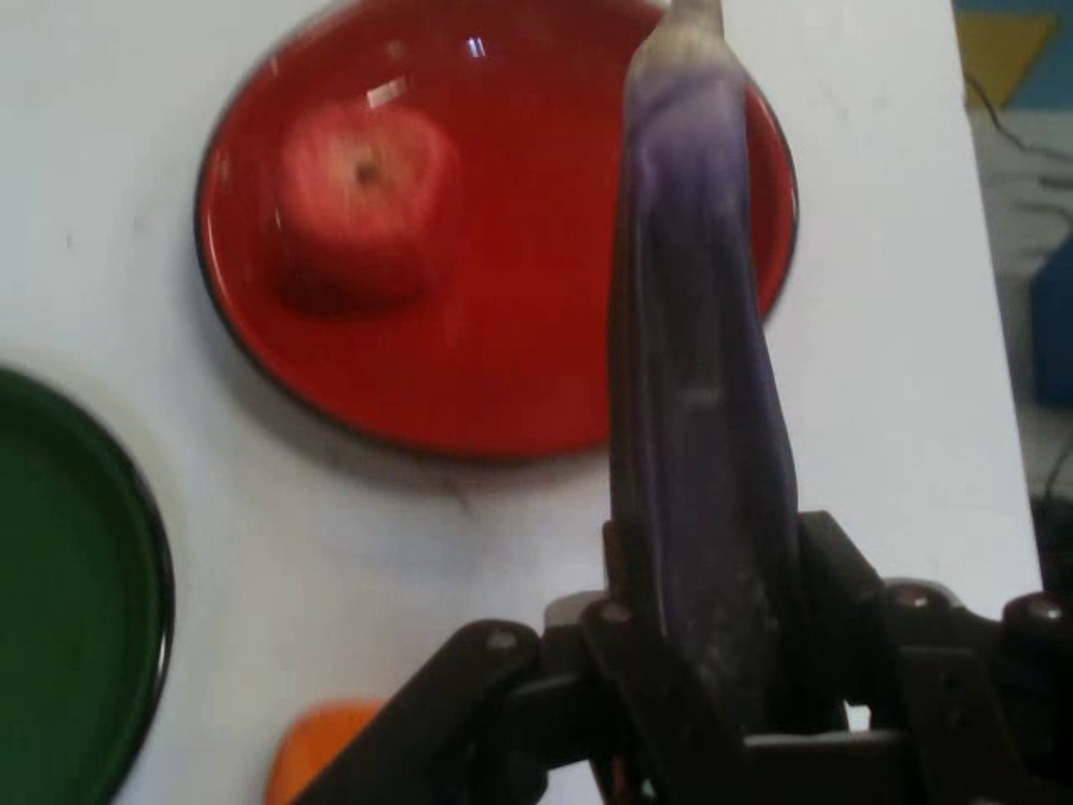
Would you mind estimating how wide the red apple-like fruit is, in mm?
68 mm.
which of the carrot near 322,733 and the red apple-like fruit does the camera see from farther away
The red apple-like fruit.
